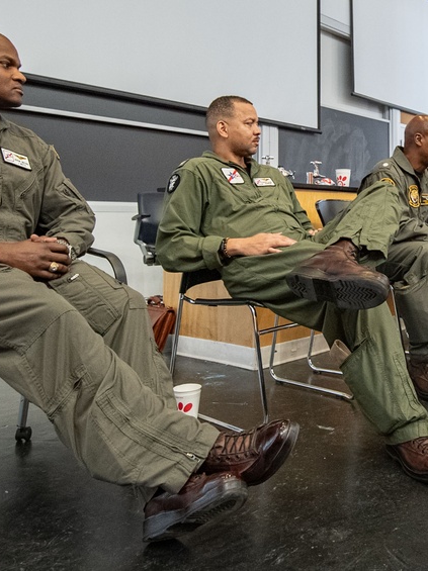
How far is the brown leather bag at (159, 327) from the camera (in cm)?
226.8
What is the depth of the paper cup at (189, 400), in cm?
148.7
